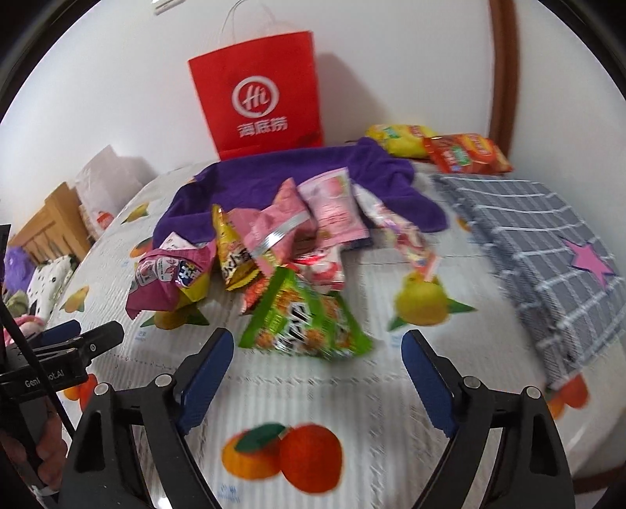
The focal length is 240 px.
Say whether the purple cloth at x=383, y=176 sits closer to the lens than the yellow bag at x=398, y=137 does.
yes
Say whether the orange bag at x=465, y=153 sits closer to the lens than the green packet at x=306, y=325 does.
no
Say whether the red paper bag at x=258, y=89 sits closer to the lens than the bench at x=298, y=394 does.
no
